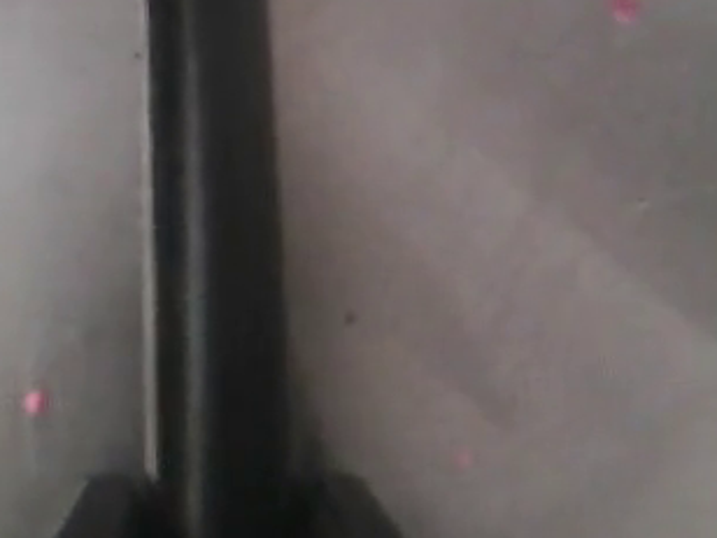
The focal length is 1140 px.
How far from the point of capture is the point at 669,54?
140 millimetres

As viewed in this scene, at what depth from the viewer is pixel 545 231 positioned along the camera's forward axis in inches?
5.39

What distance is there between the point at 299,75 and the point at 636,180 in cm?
4.1

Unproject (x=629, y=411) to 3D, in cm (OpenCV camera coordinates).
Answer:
(3.1, 1.7, 13.8)

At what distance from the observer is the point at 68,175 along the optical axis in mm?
126

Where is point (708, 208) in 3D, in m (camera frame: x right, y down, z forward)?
(0.040, -0.007, 0.140)

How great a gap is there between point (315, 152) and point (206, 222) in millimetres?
22

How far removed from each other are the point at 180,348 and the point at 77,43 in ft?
0.12

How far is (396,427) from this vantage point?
0.438 ft

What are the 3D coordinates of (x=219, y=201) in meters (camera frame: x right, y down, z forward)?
(-0.014, -0.007, 0.116)

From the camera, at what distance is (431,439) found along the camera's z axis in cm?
13.4

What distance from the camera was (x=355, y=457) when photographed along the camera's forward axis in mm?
133

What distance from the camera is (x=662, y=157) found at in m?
0.14

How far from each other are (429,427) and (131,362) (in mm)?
35

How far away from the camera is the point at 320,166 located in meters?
0.13

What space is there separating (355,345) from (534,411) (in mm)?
22

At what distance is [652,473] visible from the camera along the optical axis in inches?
5.42
